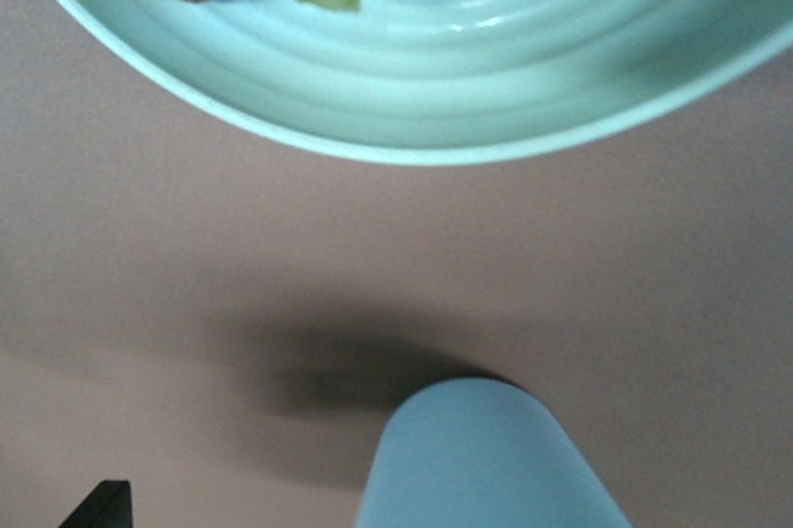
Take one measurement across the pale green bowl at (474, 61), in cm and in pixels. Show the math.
Physical size ≈ 12.8 cm
Edge pixels: (106, 45), (790, 45)
Apparent size = 790 − 106 = 684 px
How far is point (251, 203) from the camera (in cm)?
16.4
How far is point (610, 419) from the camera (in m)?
0.178
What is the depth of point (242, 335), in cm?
18.8
